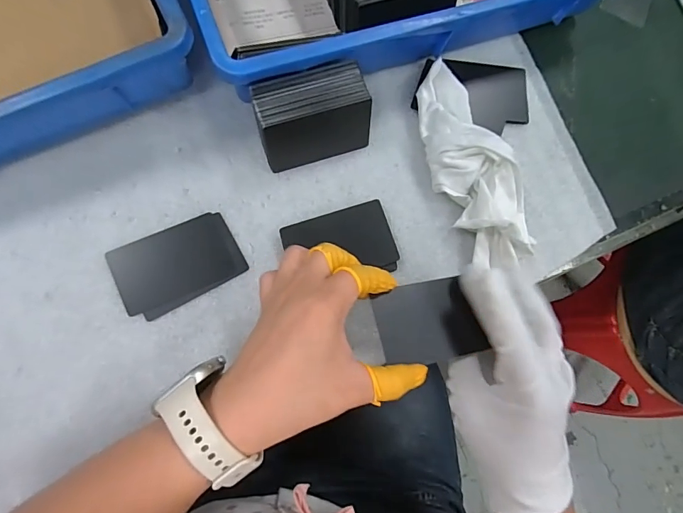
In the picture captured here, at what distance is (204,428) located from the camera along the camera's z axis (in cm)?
21.0

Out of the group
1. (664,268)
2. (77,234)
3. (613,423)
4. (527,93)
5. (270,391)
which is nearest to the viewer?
(270,391)

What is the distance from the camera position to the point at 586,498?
3.345 feet

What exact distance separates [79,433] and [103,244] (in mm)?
136

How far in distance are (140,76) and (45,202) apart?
12.8 cm

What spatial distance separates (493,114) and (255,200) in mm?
225

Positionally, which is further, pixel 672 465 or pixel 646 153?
pixel 672 465

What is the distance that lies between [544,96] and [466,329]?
0.246 meters

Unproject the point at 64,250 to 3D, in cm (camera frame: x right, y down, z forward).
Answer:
(-20.8, -0.5, 31.0)

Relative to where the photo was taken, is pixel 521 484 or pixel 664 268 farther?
pixel 664 268

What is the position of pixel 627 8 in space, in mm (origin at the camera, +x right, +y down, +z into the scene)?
(287, -248, 413)

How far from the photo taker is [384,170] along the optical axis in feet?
1.161

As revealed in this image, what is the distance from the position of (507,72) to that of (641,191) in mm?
167

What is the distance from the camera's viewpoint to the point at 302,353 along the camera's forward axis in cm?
21.9

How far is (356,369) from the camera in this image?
233mm

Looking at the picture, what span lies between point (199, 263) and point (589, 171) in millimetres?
352

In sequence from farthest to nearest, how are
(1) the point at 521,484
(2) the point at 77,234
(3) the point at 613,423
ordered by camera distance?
(3) the point at 613,423
(2) the point at 77,234
(1) the point at 521,484

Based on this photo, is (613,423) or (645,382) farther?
(613,423)

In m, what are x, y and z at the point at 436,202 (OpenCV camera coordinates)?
(0.082, -0.047, 0.353)

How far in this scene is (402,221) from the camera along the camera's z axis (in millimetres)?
349

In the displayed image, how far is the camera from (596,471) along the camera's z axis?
1033 mm

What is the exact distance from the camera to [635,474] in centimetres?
105.2

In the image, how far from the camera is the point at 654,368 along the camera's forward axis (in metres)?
0.613
